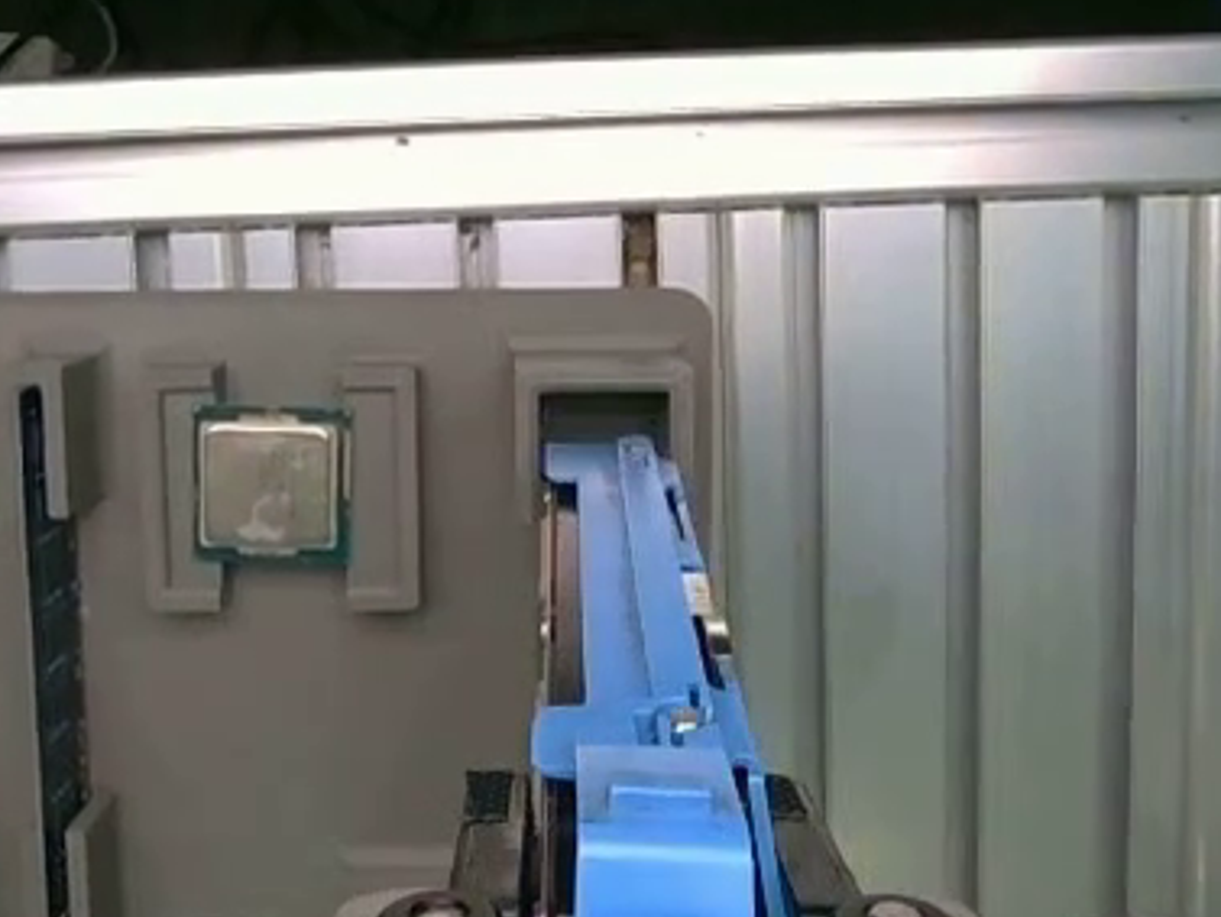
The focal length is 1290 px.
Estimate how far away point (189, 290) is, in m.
0.308
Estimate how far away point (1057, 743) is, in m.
0.331
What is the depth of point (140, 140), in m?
0.312
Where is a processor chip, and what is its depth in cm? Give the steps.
Pixel: (267, 464)
Edge pixels: (199, 484), (344, 484)
Span in pixels = 344 − 199 = 145 px
Physical span ≈ 3.4 cm
Depth = focal length × physical span ÷ span in pixels = 1290 × 3.4 ÷ 145 = 30.2 cm
